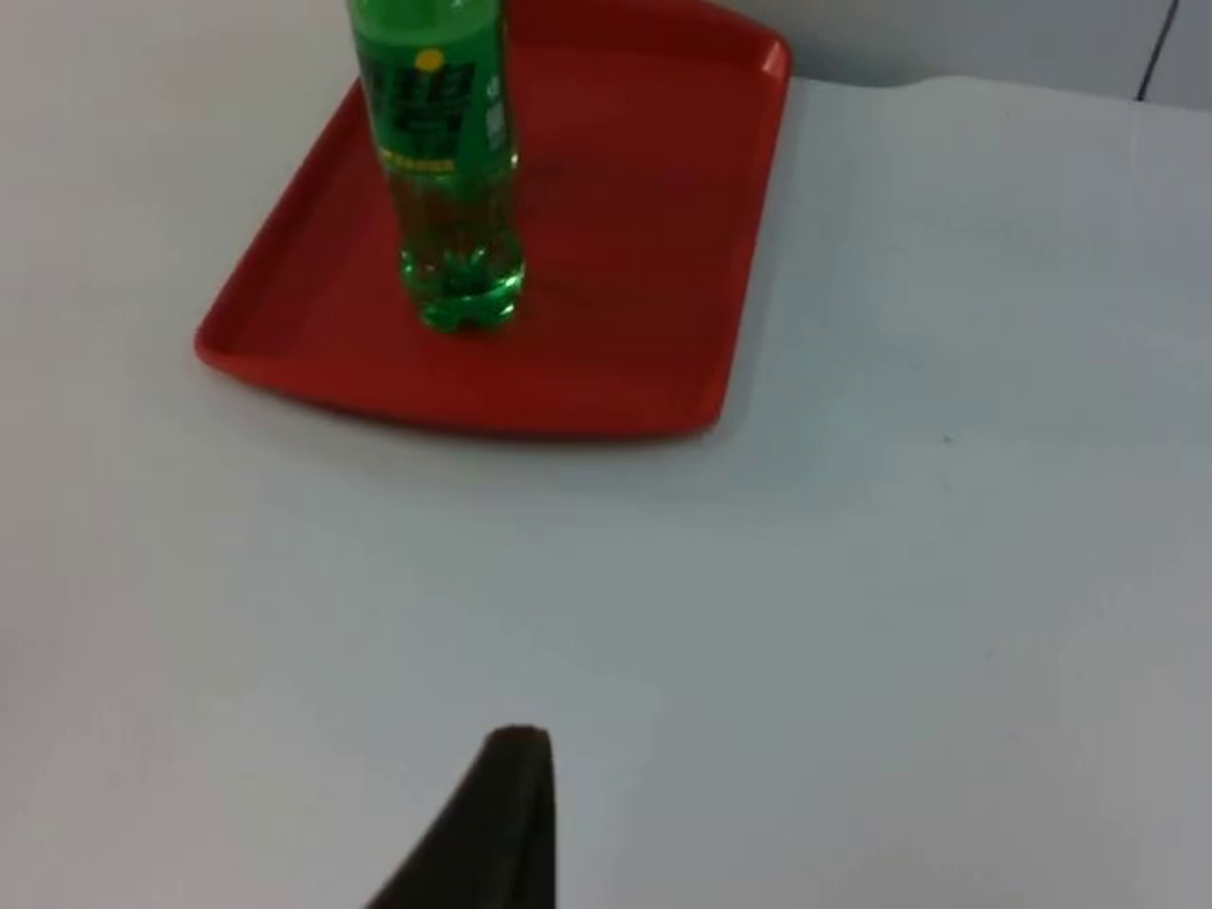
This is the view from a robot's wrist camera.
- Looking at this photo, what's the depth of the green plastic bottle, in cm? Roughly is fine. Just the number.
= 46
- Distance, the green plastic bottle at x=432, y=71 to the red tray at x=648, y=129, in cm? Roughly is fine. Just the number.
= 25
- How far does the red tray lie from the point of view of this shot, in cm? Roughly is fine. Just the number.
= 68
